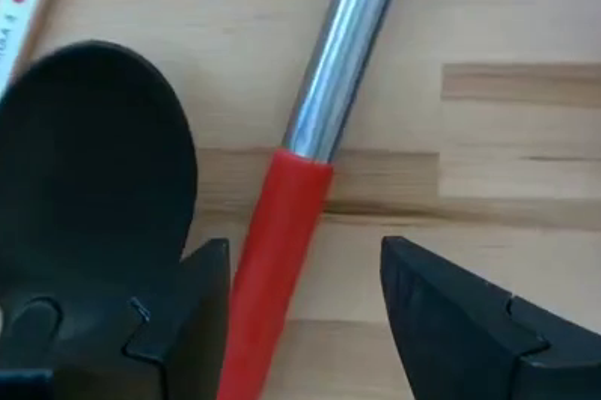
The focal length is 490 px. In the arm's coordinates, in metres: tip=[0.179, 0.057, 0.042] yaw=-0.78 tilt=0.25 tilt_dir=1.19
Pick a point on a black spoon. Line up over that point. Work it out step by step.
Black spoon: pixel (83, 137)
Where the gripper would land: (318, 221)
Offset right in the image ~ -0.066 m
Offset up in the image ~ 0.026 m
Image right, in the arm's axes = (cos(yaw), sin(yaw)) = (cos(-0.78), sin(-0.78)) = (0.711, -0.703)
Image up, in the arm's axes = (-sin(yaw), cos(yaw)) = (0.703, 0.711)
Move = offset right * image right + offset up * image up = -0.066 * (0.711, -0.703) + 0.026 * (0.703, 0.711) = (-0.029, 0.065) m
New position = tip + move = (0.179, 0.057) + (-0.029, 0.065) = (0.150, 0.122) m
Distance to move = sqrt((-0.029)**2 + 0.065**2) = 0.071 m
Lined up to begin with (within 0.02 m)? 0.071 >= 0.02, so no
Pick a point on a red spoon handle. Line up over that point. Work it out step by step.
Red spoon handle: pixel (279, 250)
Where the gripper would land: (318, 221)
Offset right in the image ~ -0.011 m
Offset up in the image ~ -0.008 m
Image right, in the arm's axes = (cos(yaw), sin(yaw)) = (cos(-0.78), sin(-0.78)) = (0.711, -0.703)
Image up, in the arm's axes = (-sin(yaw), cos(yaw)) = (0.703, 0.711)
Move = offset right * image right + offset up * image up = -0.011 * (0.711, -0.703) + (-0.008) * (0.703, 0.711) = (-0.013, 0.002) m
New position = tip + move = (0.179, 0.057) + (-0.013, 0.002) = (0.166, 0.059) m
Distance to move = sqrt((-0.013)**2 + 0.002**2) = 0.013 m
Lined up to begin with (within 0.02 m)? 0.013 < 0.02, so yes
